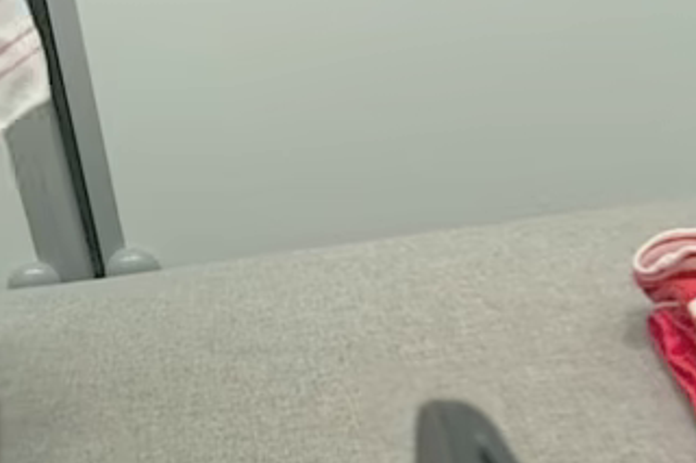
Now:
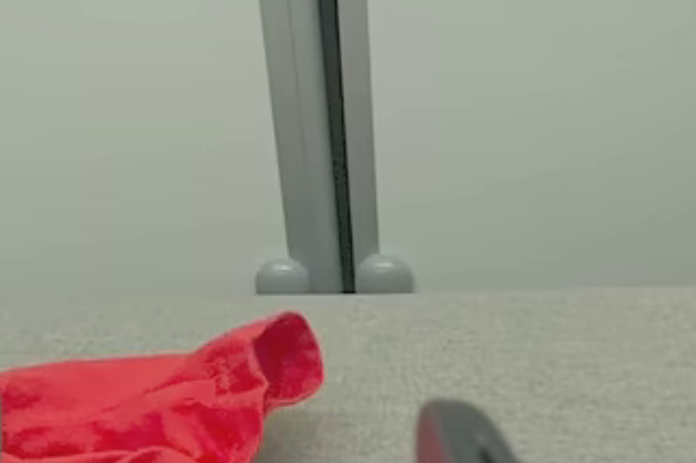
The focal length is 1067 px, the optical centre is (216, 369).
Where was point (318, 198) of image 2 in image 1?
[59, 201]
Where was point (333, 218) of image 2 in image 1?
[77, 219]
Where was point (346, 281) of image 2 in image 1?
[99, 279]
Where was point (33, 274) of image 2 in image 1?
out of view
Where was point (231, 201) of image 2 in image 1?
out of view
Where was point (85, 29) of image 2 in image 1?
out of view
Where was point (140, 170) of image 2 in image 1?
out of view
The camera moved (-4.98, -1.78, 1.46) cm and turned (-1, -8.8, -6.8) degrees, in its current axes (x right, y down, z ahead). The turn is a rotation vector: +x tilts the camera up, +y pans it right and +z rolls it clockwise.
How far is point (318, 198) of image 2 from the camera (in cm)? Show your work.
In image 1: (59, 201)
Lens distortion: small
Without the rotation = (59, 201) rotated by (1, 8.8, 6.8) degrees = (245, 176)
Shift in x = 245 - 318 = -73 px
Pixels from centre = 245 - 216 = 29 px
Depth = (focal length * move right - pixels from centre * move ahead) / shift = (1067 * (-4.98) - 29 * 1.46) / (-73) = (-5313.66 - 42.34) / (-73) = -5356 / (-73) = 73.4 cm
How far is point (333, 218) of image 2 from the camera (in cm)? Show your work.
In image 1: (77, 219)
Lens distortion: small
Without the rotation = (77, 219) rotated by (1, 8.8, 6.8) degrees = (261, 195)
Shift in x = 261 - 333 = -72 px
Pixels from centre = 261 - 216 = 45 px
Depth = (focal length * move right - pixels from centre * move ahead) / shift = (1067 * (-4.98) - 45 * 1.46) / (-72) = (-5313.66 - 65.7) / (-72) = -5379.36 / (-72) = 74.7 cm
